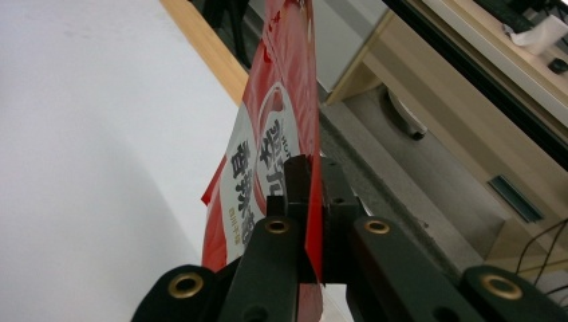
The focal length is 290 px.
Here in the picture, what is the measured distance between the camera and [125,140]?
0.381m

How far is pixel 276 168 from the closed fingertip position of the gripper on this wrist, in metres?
0.025

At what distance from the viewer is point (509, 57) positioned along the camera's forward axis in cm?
100.3

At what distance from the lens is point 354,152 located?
1.503 m

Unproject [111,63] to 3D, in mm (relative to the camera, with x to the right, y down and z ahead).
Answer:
(-262, -150, 442)

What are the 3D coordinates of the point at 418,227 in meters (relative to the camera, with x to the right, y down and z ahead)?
(0.647, 0.312, 1.378)

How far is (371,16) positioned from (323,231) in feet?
4.681

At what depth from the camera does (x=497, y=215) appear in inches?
65.97

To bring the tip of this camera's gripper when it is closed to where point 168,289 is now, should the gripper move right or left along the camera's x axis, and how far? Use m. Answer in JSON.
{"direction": "left", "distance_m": 0.031}

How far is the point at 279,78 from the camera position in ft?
0.426

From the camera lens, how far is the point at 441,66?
1.168 m

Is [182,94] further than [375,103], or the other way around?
[375,103]

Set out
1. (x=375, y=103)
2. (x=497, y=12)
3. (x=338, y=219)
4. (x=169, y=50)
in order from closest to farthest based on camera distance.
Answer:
(x=338, y=219), (x=169, y=50), (x=497, y=12), (x=375, y=103)

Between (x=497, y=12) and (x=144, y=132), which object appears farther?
(x=497, y=12)

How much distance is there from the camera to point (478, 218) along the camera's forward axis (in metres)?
1.591

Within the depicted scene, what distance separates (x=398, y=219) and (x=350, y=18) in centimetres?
96.5

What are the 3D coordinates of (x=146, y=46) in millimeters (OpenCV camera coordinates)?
(-231, -196, 492)

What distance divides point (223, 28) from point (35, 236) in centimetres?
161.5

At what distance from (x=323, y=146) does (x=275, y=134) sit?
1318mm

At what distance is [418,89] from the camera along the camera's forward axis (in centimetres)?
126.4

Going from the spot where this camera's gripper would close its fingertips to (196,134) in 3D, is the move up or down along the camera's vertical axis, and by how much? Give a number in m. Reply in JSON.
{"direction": "up", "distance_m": 0.048}

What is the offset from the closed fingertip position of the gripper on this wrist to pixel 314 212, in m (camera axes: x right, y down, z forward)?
(-0.001, 0.005, -0.034)

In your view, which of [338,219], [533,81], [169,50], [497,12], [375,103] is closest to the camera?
[338,219]

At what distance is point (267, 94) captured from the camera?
150 mm

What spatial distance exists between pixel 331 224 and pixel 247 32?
186.4cm

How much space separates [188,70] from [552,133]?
3.014ft

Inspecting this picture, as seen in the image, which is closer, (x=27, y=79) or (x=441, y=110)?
(x=27, y=79)
